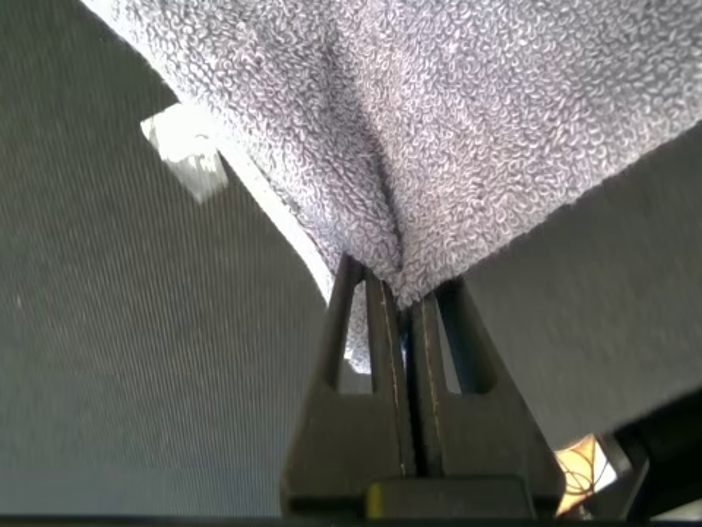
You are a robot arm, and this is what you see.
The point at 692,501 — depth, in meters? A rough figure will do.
0.26 m
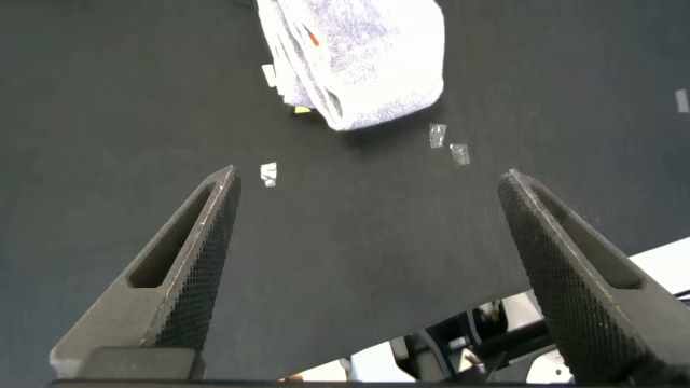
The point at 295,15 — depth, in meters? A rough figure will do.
0.32 m
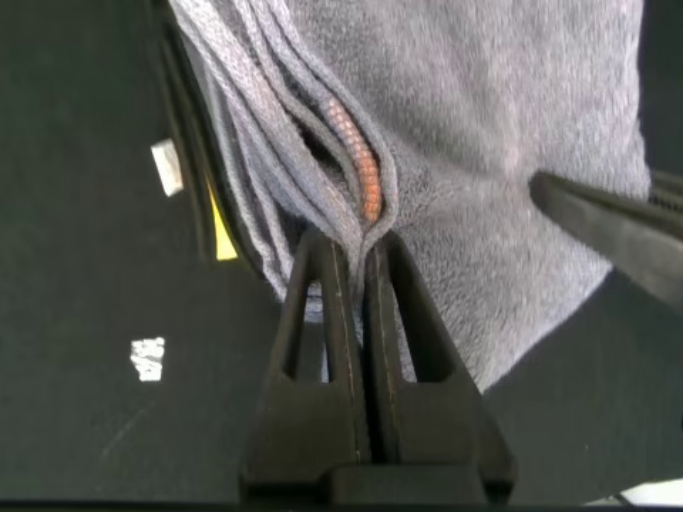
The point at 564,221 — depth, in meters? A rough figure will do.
0.17 m
